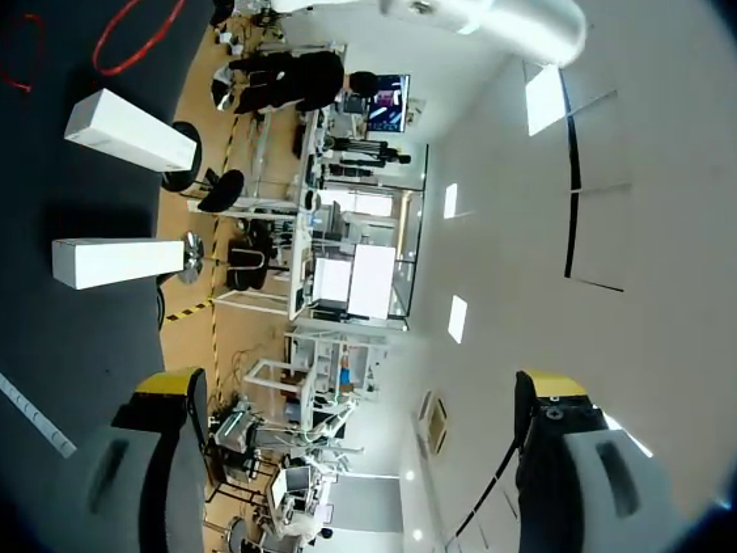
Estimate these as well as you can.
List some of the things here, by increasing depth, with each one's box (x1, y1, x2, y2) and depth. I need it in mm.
- black office chair: [198, 169, 245, 214]; 1110 mm
- black office chair: [226, 220, 284, 291]; 1492 mm
- computer monitor: [285, 467, 312, 491]; 1762 mm
- white desk: [216, 109, 329, 321]; 1975 mm
- computer monitor: [368, 75, 410, 132]; 2259 mm
- computer monitor: [342, 94, 368, 115]; 2274 mm
- computer monitor: [347, 244, 395, 318]; 2324 mm
- computer monitor: [313, 258, 352, 301]; 2407 mm

